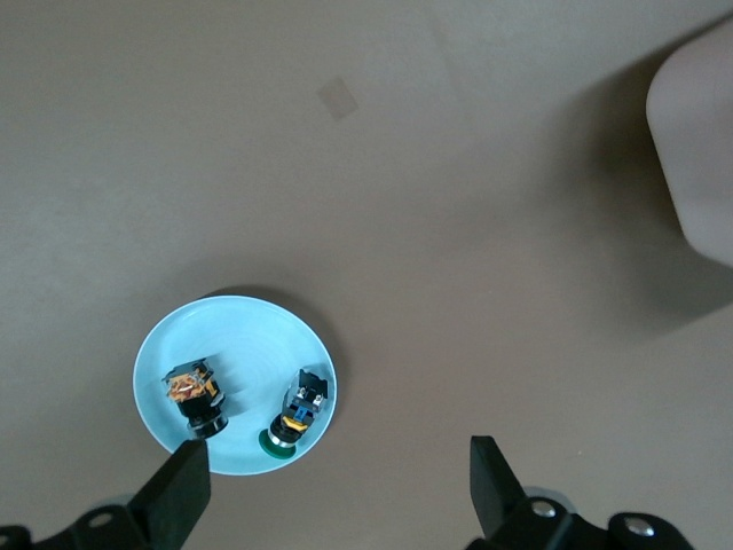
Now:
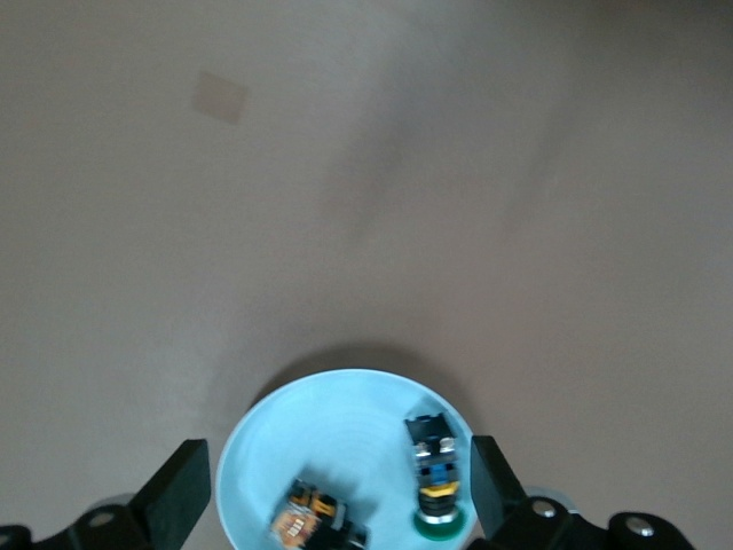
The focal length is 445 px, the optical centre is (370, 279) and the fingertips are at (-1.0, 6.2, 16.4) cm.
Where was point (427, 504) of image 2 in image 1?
[279, 428]
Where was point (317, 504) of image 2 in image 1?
[208, 383]
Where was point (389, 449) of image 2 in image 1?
[277, 381]
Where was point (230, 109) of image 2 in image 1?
[339, 110]
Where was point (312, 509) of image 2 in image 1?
[204, 383]
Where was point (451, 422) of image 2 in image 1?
[330, 389]
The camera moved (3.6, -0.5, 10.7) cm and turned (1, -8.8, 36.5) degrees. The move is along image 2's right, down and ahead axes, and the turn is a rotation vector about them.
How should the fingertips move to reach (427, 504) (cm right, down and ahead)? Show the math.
Same point in image 1: (279, 428)
Lens distortion: small
Corrected for the turn = (279, 428) rotated by (-1, 8.8, -36.5) degrees = (452, 440)
Disparity in y = 440 − 504 = -64 px
Pixels from centre = 440 − 279 = 161 px
Depth = (focal length × move down − pixels from centre × move ahead) / disparity = (445 × (-0.5) − 161 × 10.7) / (-64) = (-222.5 − 1722.7) / (-64) = -1945.2 / (-64) = 30.4 cm
Right of the camera = (x − centre x) × depth / focal length = (427 − 370) × 30.4 / 445 = 3.9 cm
Down from the camera = (y − centre y) × depth / focal length = (504 − 279) × 30.4 / 445 = 15.4 cm
From the fingertips = (right, down, depth) − fingertips = (3.9, 15.4, 30.4) − (-1.0, 6.2, 16.4) = (4.9, 9.2, 14.0) cm
Is that point where the fingertips would close? no
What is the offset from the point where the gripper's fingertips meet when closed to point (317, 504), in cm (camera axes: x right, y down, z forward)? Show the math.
Same point in image 1: (208, 383)
Lens distortion: small
Corrected for the turn = (208, 383) rotated by (-1, 8.8, -36.5) degrees = (369, 441)
Disparity in y = 441 − 504 = -63 px
Pixels from centre = 441 − 279 = 162 px
Depth = (focal length × move down − pixels from centre × move ahead) / disparity = (445 × (-0.5) − 162 × 10.7) / (-63) = (-222.5 − 1733.4) / (-63) = -1955.9 / (-63) = 31.0 cm
Right of the camera = (x − centre x) × depth / focal length = (317 − 370) × 31.0 / 445 = -3.7 cm
Down from the camera = (y − centre y) × depth / focal length = (504 − 279) × 31.0 / 445 = 15.7 cm
From the fingertips = (right, down, depth) − fingertips = (-3.7, 15.7, 31.0) − (-1.0, 6.2, 16.4) = (-2.7, 9.5, 14.6) cm
Is that point where the fingertips would close? no
